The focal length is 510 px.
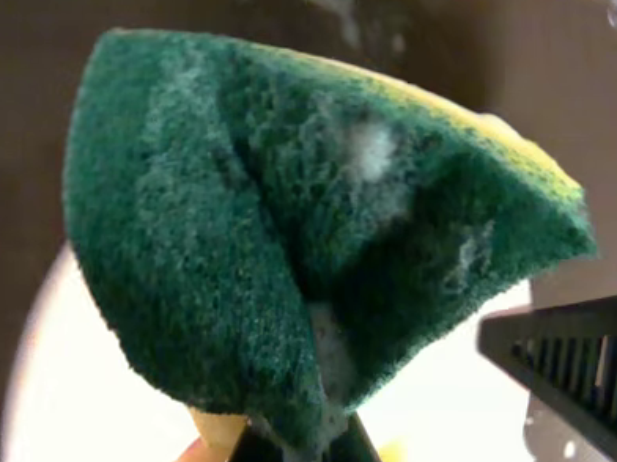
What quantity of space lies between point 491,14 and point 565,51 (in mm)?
56

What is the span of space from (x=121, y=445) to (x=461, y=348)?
13.6cm

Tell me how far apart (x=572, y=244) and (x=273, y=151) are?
4.6 cm

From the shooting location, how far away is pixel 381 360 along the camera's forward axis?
76 mm

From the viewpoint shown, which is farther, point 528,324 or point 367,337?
point 528,324

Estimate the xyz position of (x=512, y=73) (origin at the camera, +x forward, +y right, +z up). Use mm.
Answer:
(232, 93, 72)

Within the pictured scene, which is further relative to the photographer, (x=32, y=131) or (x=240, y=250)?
(x=32, y=131)

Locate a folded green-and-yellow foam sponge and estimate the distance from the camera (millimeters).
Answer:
(307, 225), 76 millimeters

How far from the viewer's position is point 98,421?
139 millimetres

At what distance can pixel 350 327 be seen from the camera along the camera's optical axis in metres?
0.077

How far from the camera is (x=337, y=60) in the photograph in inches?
7.15

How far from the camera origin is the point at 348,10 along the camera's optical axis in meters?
0.184

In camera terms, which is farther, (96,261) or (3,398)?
(3,398)

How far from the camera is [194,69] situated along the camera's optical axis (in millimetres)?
77

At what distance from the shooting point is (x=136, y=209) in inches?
2.92

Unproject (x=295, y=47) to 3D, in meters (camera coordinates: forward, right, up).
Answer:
(0.173, -0.004, 0.061)

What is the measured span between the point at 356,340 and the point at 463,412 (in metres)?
0.160

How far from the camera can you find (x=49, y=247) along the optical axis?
134 millimetres
